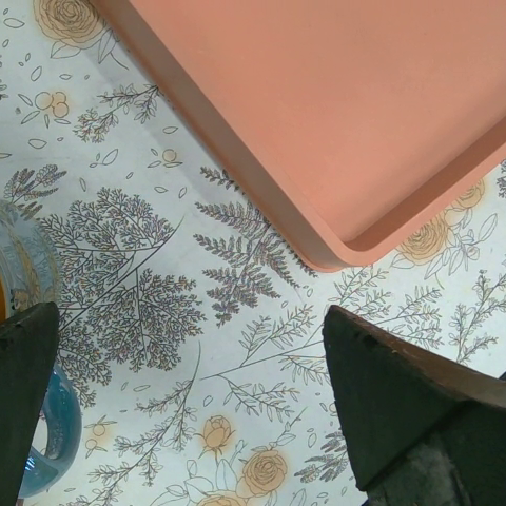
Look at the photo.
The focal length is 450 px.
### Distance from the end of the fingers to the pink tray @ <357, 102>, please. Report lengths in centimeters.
17 centimetres.

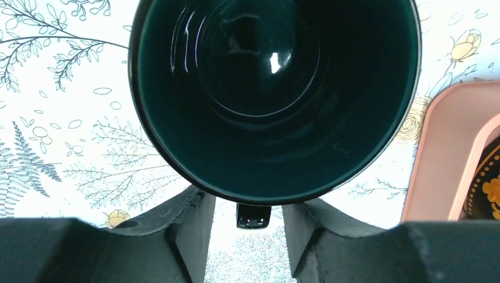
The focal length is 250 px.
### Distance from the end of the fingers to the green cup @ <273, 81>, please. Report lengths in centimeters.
6 centimetres.

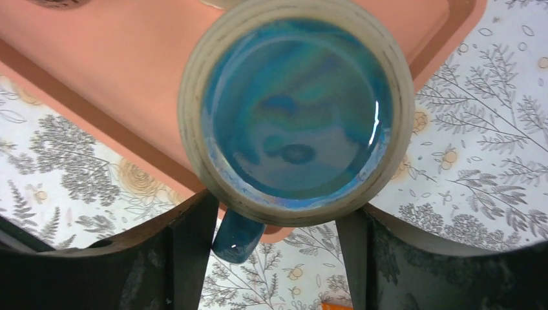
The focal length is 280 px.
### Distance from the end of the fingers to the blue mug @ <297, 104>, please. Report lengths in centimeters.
6 centimetres.

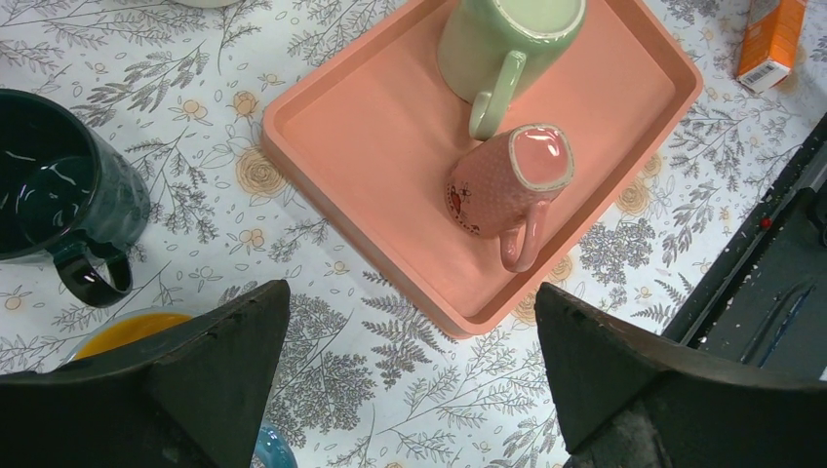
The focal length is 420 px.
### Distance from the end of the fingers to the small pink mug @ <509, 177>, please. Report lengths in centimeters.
13 centimetres.

